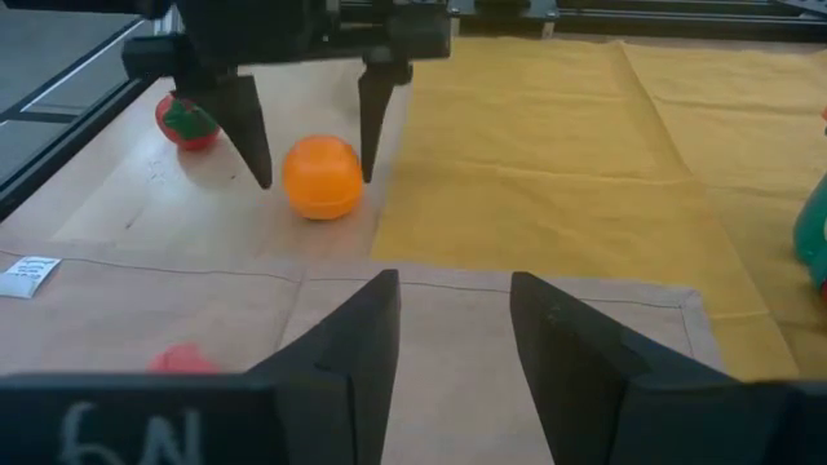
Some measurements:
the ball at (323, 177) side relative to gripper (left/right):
Left
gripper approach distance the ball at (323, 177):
16 centimetres
